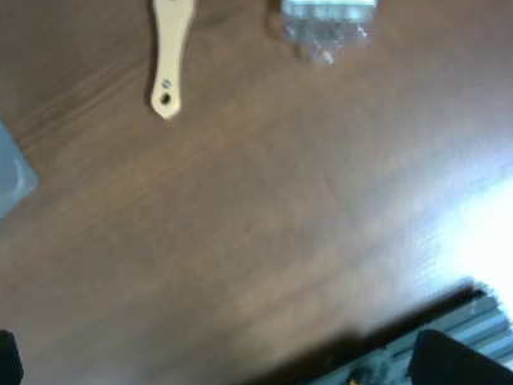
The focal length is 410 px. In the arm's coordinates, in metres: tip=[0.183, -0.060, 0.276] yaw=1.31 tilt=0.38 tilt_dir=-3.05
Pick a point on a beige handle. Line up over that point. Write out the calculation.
Beige handle: at (178, 23)
Where the gripper would land: (252, 218)
Offset right in the picture ≈ -0.067 m
Offset up in the picture ≈ 0.173 m
Picture right, in the arm's axes = (cos(yaw), sin(yaw)) = (cos(1.31), sin(1.31)) = (0.258, 0.966)
Picture up, in the arm's axes = (-sin(yaw), cos(yaw)) = (-0.966, 0.258)
Move = offset right × picture right + offset up × picture up = -0.067 × (0.258, 0.966) + 0.173 × (-0.966, 0.258) = (-0.184, -0.020) m
New position = tip + move = (0.183, -0.060) + (-0.184, -0.020) = (-0.001, -0.080) m
Distance to move = √((-0.184)² + (-0.020)²) = 0.185 m
Already lined up (within 0.02 m)? 0.185 ≥ 0.02, so no
